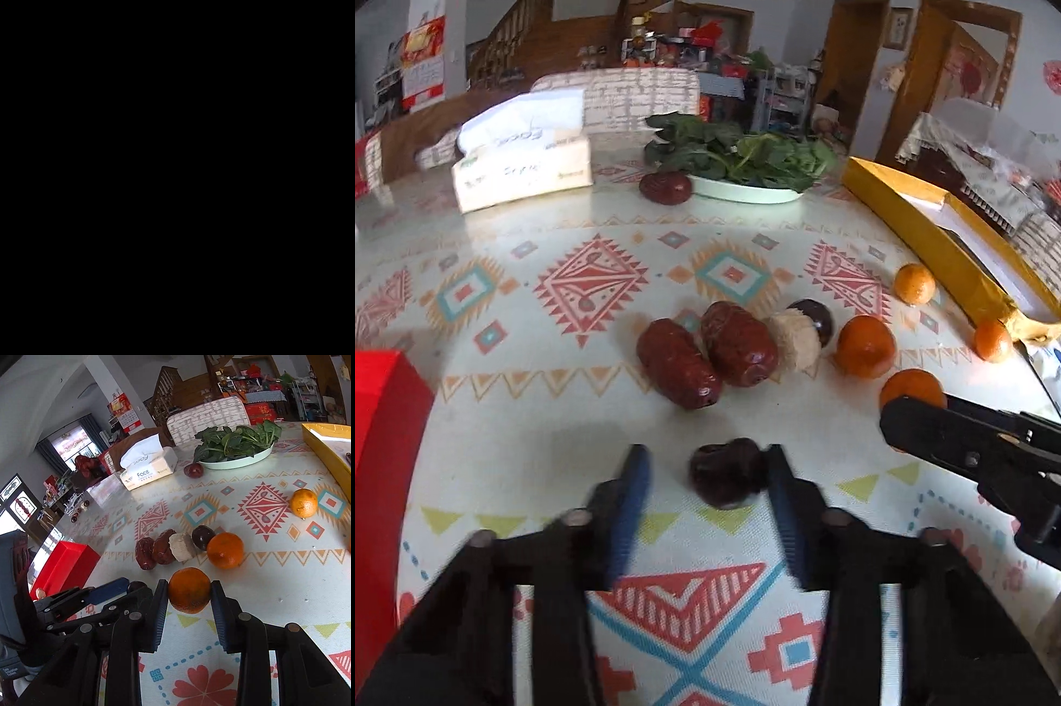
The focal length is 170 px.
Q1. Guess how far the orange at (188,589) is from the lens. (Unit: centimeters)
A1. Close to 10.9 centimeters.

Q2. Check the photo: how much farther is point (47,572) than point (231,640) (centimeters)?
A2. About 30.5 centimeters further away.

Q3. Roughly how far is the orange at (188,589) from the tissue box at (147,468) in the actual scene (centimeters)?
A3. Straight line: 34.8 centimeters.

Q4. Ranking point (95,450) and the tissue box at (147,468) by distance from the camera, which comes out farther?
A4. I think point (95,450).

